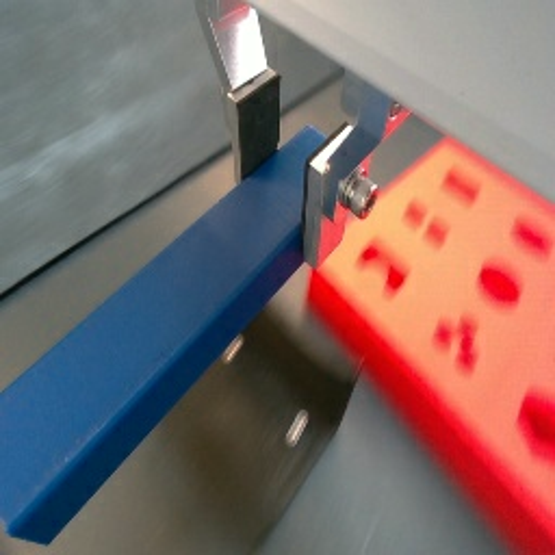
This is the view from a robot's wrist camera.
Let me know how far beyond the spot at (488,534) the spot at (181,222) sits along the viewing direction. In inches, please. Approximately 5.7 inches.
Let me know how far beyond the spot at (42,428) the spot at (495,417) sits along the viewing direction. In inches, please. Approximately 5.1 inches.
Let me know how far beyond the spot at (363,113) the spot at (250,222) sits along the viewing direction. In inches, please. Approximately 0.9 inches.
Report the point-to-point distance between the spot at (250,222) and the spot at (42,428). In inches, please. Approximately 3.5 inches.
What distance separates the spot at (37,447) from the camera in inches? Approximately 3.9 inches.
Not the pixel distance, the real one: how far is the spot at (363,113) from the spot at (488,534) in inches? Approximately 10.0 inches.
